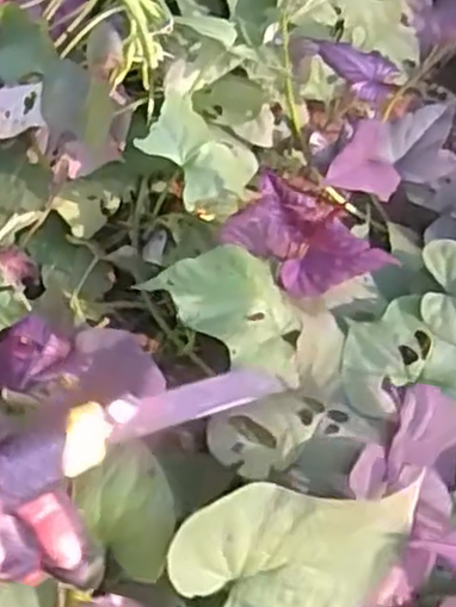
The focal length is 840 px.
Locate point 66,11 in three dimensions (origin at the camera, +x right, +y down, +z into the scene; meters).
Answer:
(-0.153, -0.278, 0.762)

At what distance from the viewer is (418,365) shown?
676mm

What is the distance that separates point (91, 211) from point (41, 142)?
0.077m

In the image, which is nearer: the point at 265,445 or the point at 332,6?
the point at 265,445

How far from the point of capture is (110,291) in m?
0.776

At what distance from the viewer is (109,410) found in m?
0.381

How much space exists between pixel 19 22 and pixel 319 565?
1.701 ft

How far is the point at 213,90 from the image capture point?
2.568ft

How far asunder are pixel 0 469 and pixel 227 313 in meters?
0.248

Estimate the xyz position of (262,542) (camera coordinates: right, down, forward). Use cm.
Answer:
(1.7, 12.8, 47.1)

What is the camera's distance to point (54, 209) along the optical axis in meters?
0.715

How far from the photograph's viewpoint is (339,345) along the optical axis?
66.8cm

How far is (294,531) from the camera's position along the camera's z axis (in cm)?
46.7

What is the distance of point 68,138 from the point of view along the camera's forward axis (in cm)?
70.2

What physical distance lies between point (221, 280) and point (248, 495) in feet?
0.635

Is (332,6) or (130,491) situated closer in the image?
(130,491)

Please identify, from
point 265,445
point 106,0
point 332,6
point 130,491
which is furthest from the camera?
point 332,6

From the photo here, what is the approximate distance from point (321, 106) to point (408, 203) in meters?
0.164

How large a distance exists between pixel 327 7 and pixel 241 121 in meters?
0.170

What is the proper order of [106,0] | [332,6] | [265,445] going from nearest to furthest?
[265,445]
[106,0]
[332,6]

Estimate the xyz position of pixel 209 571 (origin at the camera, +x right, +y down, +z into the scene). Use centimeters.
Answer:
(-1.1, 14.3, 46.3)

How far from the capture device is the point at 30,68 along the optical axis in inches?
28.14
